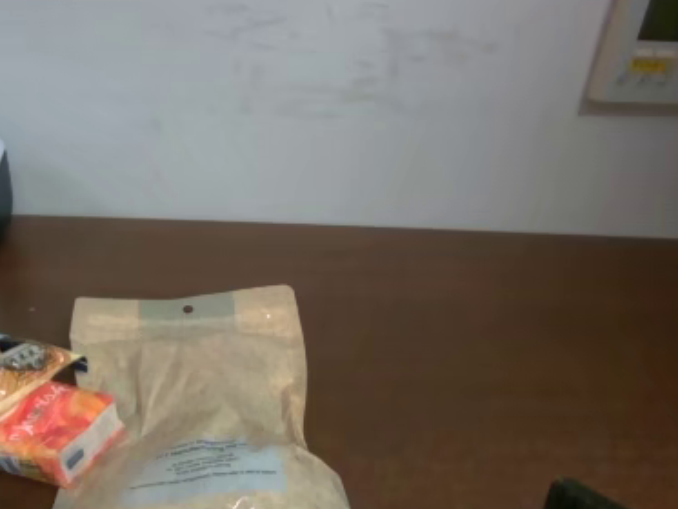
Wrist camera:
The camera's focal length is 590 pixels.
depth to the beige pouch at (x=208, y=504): 26.4 centimetres
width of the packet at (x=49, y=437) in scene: 5.6 centimetres
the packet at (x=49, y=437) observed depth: 29.5 centimetres
